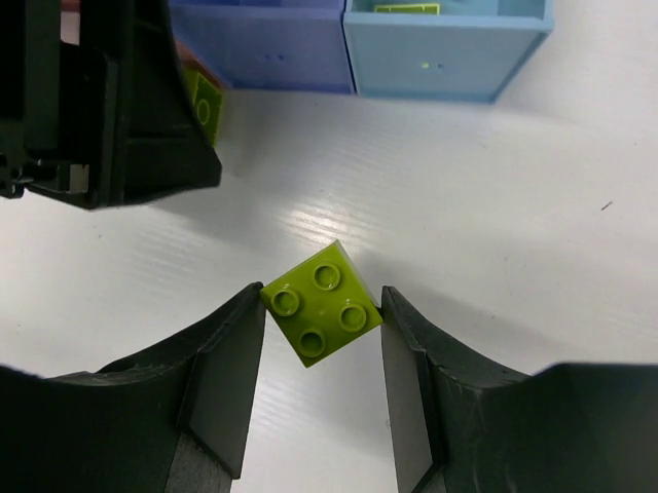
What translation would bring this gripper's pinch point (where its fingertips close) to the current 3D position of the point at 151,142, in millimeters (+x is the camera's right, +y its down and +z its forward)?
(-64, -57, 0)

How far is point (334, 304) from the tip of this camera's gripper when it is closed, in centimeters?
1.7

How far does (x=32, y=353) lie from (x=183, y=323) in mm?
99

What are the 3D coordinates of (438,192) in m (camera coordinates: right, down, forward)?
(0.053, -0.027, 0.214)

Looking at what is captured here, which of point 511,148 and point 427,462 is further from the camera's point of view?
point 511,148

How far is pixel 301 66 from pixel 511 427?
0.587 feet

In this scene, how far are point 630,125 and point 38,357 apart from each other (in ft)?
1.17

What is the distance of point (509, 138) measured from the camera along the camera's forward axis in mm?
210

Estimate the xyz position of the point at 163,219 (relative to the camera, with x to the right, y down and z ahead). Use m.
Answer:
(-0.101, -0.014, 0.232)

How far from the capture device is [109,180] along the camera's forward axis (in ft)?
0.43

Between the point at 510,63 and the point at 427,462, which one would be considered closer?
the point at 427,462

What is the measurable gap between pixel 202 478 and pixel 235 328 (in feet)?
0.11

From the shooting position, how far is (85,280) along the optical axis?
0.779ft

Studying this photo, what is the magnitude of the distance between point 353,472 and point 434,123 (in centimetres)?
19.3

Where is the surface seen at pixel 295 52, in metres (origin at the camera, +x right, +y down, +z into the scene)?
(-0.018, -0.082, 0.172)

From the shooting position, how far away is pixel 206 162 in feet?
0.58

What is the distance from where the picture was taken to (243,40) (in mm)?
165

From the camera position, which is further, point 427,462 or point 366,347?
point 366,347

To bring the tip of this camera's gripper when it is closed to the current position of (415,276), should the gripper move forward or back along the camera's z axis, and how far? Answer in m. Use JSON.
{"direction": "forward", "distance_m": 0.066}

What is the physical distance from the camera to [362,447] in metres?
0.22

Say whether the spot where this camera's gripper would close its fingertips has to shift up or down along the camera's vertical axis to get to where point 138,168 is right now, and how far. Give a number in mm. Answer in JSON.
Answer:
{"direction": "up", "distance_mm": 46}

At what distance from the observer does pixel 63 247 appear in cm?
24.0

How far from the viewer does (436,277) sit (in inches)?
8.41

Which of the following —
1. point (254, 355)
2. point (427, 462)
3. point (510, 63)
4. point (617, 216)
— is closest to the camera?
point (427, 462)

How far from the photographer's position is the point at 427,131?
0.707ft

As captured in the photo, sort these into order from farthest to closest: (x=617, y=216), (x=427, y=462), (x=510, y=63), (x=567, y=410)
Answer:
(x=617, y=216) → (x=510, y=63) → (x=427, y=462) → (x=567, y=410)

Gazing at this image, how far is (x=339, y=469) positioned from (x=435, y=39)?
8.43 inches
